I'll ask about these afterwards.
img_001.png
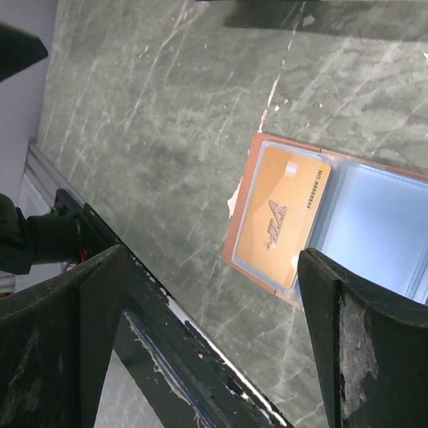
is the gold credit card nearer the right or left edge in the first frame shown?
right
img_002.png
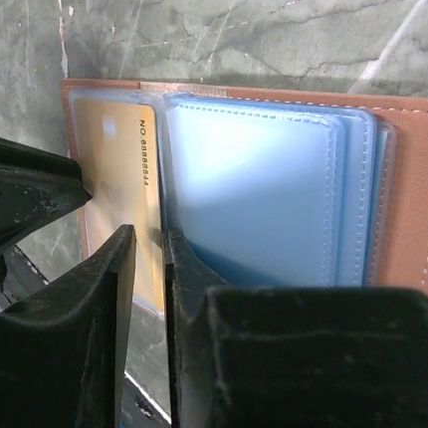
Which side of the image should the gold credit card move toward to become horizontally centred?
right
